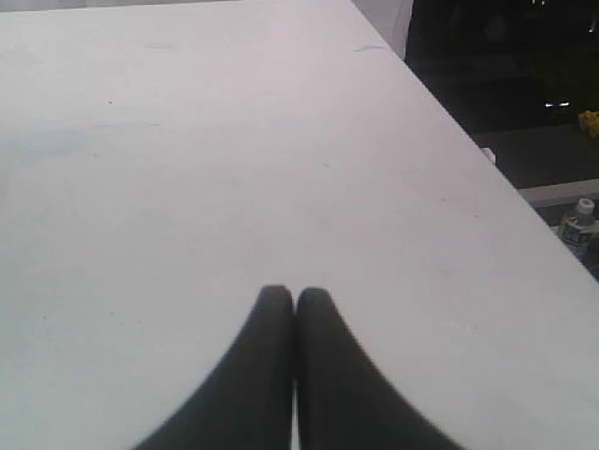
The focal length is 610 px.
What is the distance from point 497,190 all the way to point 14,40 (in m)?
0.497

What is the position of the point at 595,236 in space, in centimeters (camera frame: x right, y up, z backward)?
(62.5, -2.1, -130.8)

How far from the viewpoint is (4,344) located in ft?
1.050

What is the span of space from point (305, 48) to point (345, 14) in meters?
0.114

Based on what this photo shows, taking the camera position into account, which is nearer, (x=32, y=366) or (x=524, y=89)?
(x=32, y=366)

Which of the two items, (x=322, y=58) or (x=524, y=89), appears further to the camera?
(x=524, y=89)

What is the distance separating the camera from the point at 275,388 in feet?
0.275

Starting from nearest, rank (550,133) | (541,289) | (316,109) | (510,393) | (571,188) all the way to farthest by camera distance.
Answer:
(510,393) < (541,289) < (316,109) < (571,188) < (550,133)

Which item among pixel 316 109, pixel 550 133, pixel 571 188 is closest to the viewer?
pixel 316 109

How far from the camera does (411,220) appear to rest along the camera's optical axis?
40.3cm

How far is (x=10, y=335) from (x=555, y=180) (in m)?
1.440

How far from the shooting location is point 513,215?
40.9 cm

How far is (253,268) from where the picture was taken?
1.203ft

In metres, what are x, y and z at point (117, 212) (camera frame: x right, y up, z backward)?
(-0.121, 0.008, -0.404)

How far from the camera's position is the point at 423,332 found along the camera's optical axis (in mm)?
331

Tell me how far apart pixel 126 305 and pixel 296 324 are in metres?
0.262

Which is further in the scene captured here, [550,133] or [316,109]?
[550,133]

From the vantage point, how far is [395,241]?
0.387 metres

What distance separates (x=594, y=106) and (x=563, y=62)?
1.029 ft

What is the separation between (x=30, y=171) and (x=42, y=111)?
0.090 metres

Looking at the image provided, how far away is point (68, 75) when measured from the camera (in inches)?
21.79

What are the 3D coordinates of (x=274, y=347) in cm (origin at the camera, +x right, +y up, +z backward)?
(-0.4, -1.8, -9.3)

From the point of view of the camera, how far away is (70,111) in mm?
504
